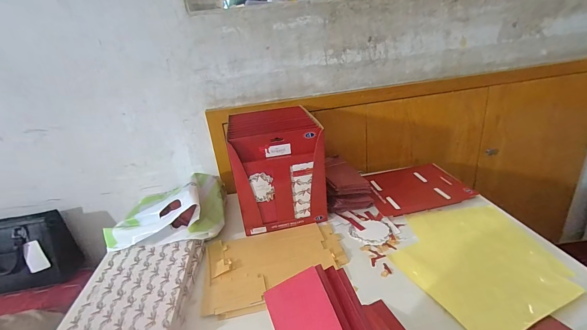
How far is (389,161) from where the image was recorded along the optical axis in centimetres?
92.5

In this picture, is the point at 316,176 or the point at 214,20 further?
the point at 214,20

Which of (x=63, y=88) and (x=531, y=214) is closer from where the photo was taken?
(x=63, y=88)

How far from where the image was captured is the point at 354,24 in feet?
2.53

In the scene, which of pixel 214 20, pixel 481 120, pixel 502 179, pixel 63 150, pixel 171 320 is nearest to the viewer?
pixel 171 320

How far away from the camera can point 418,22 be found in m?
0.81

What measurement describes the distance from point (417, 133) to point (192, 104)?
2.260ft

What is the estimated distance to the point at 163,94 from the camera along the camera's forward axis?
0.77m

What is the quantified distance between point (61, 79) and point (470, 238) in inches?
41.33

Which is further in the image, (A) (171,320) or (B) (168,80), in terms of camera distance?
(B) (168,80)

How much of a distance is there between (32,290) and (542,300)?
1180mm

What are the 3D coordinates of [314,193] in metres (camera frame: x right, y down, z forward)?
(0.050, 0.065, 0.654)

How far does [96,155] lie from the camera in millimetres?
822

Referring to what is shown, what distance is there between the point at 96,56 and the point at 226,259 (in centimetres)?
60.6

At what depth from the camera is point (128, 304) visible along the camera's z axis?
49.4 cm

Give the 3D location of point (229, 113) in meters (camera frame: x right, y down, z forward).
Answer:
(-0.175, -0.140, 0.776)

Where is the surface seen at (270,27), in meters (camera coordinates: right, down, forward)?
(-0.060, -0.364, 0.748)

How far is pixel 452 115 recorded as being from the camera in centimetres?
89.0

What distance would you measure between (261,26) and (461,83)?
61.2cm

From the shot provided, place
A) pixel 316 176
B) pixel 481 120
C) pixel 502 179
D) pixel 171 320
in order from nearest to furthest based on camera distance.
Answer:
1. pixel 171 320
2. pixel 316 176
3. pixel 481 120
4. pixel 502 179

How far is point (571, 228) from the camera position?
112.8cm

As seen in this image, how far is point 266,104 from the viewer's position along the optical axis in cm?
80.7

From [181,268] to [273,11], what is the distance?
651mm
